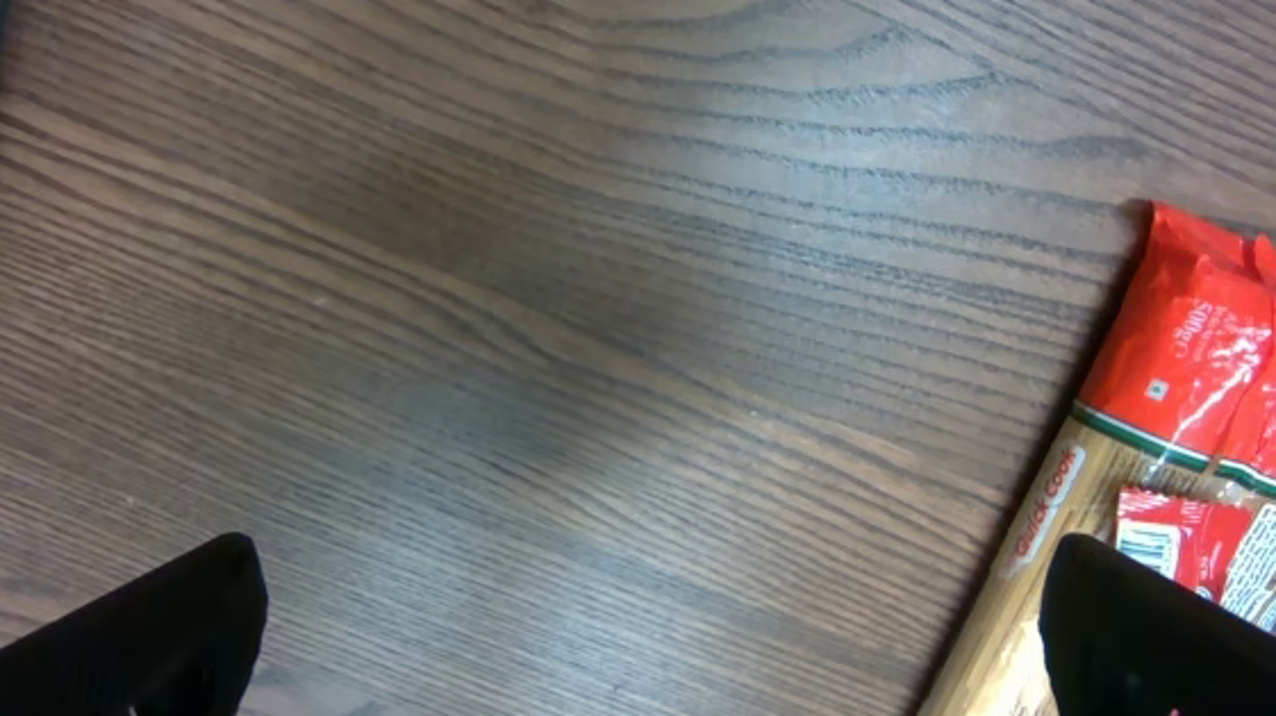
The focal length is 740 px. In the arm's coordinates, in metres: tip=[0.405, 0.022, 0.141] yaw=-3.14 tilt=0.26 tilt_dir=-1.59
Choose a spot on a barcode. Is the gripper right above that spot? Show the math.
Barcode: pixel (1156, 539)
Where the gripper would land: (635, 331)
Offset right in the picture ≈ 0.153 m
Offset up in the picture ≈ -0.051 m
Picture right, in the arm's axes = (cos(yaw), sin(yaw)) = (cos(-3.14), sin(-3.14)) = (-1.000, -0.002)
Picture up, in the arm's axes = (-sin(yaw), cos(yaw)) = (0.002, -1.000)
Move = offset right × picture right + offset up × picture up = 0.153 × (-1.000, -0.002) + (-0.051) × (0.002, -1.000) = (-0.153, 0.051) m
Goal = tip + move = (0.405, 0.022) + (-0.153, 0.051) = (0.252, 0.073) m
Length of the move = √((-0.153)² + 0.051²) = 0.161 m
Lined up (within 0.02 m)? 0.161 ≥ 0.02, so no
